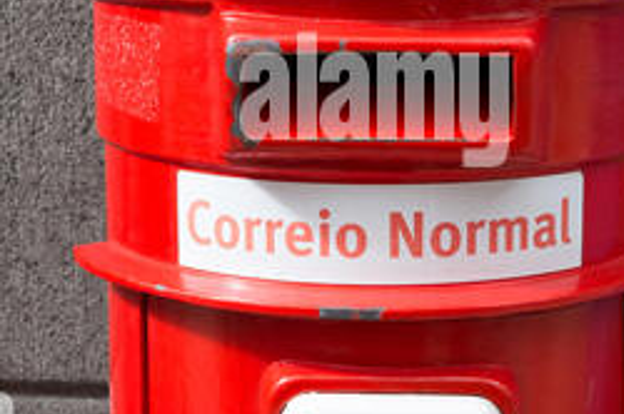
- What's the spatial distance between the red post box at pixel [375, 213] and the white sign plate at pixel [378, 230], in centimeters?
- 1.3 cm
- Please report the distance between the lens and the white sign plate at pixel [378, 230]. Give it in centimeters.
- 114.8 cm
